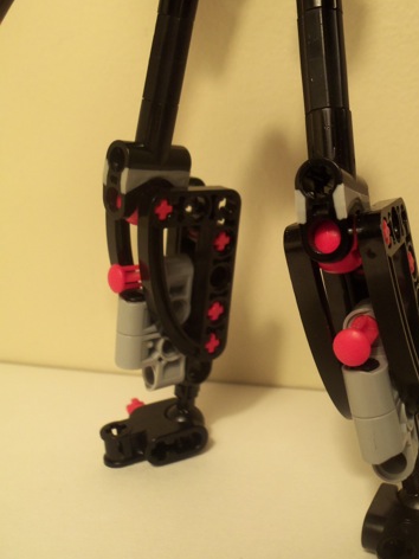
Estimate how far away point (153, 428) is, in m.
0.155
